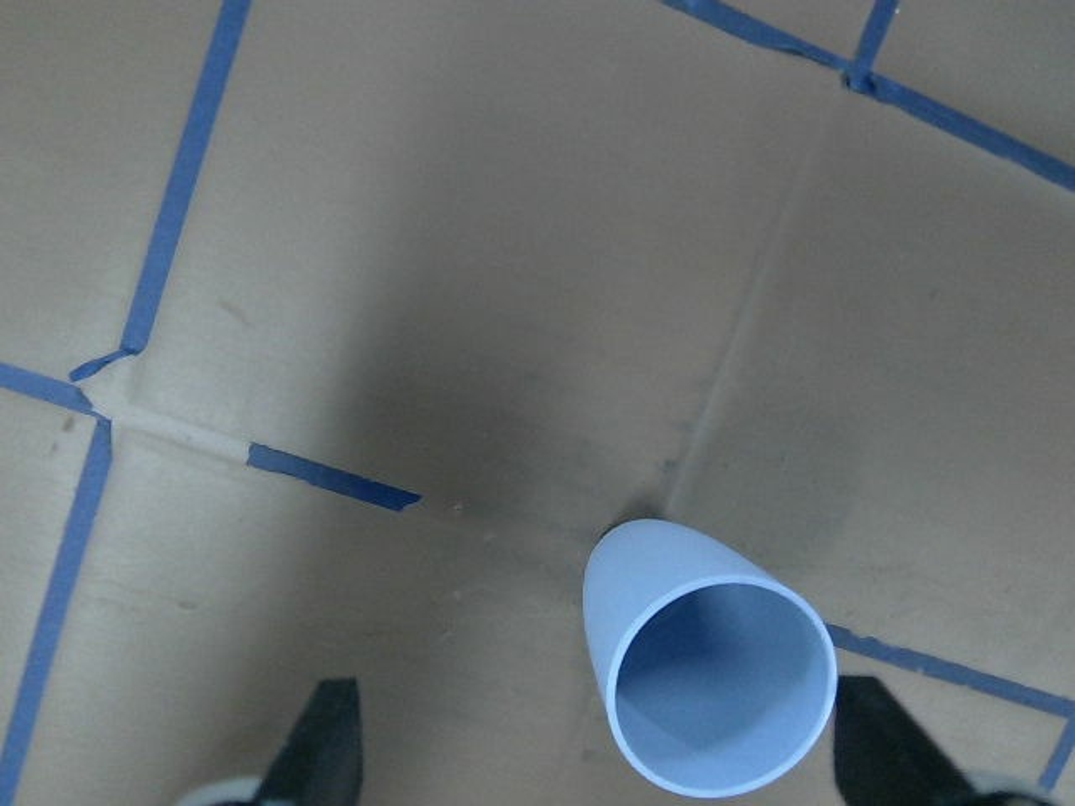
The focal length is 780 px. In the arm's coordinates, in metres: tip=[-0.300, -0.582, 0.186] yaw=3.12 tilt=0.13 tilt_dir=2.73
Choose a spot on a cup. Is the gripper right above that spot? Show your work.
Cup: at (714, 662)
Spot straight below the gripper: (519, 471)
Offset right in the image ≈ 0.078 m
Offset up in the image ≈ -0.075 m
Image right, in the arm's axes = (cos(yaw), sin(yaw)) = (cos(3.12), sin(3.12)) = (-1.000, 0.022)
Image up, in the arm's axes = (-sin(yaw), cos(yaw)) = (-0.022, -1.000)
Move = offset right × image right + offset up × image up = 0.078 × (-1.000, 0.022) + (-0.075) × (-0.022, -1.000) = (-0.076, 0.077) m
Target = tip + move = (-0.300, -0.582) + (-0.076, 0.077) = (-0.376, -0.505) m
Length of the move = √((-0.076)² + 0.077²) = 0.108 m
Lined up (within 0.02 m)? 0.108 ≥ 0.02, so no
